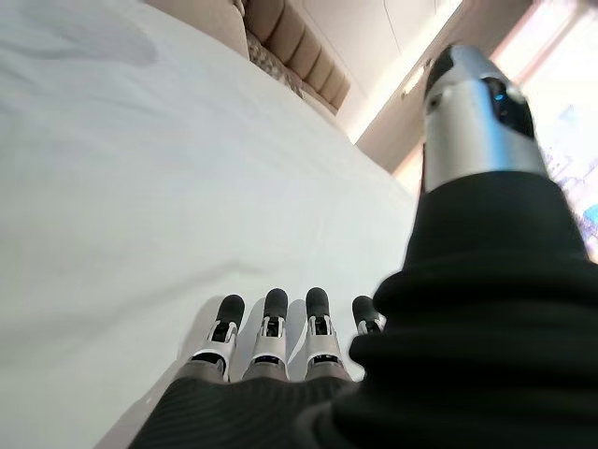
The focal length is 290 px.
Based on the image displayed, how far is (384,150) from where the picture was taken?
308.8 centimetres

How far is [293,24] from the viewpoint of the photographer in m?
1.451

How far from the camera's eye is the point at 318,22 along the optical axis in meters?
1.709

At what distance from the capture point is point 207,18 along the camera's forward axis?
91.0 centimetres

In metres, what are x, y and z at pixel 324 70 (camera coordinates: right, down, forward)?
(0.165, -0.994, 1.840)

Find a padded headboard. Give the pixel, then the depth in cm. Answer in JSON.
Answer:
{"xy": [289, 57], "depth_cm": 157.0}

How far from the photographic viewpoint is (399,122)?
292.8 cm

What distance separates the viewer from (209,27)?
2.978ft

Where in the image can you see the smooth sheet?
[113, 186]

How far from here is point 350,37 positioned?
198.3 cm

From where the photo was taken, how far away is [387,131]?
3.002 m
